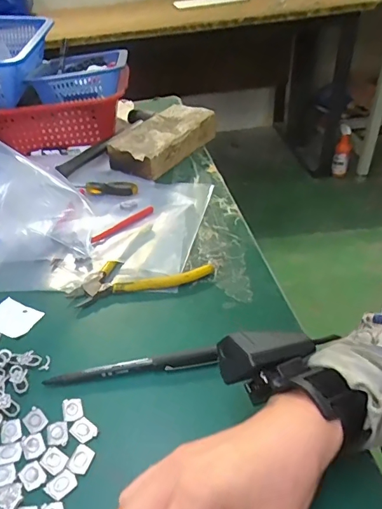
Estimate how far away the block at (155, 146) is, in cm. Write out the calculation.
Edge pixels: (115, 170), (213, 111)
Physical size ≈ 18.4 cm
Size in the image = √((213 − 115)² + (170 − 111)²) = 114 px
Focal length ≈ 440 px
Depth = focal length × physical size / size in the image = 440 × 18.4 / 114 = 71.0 cm
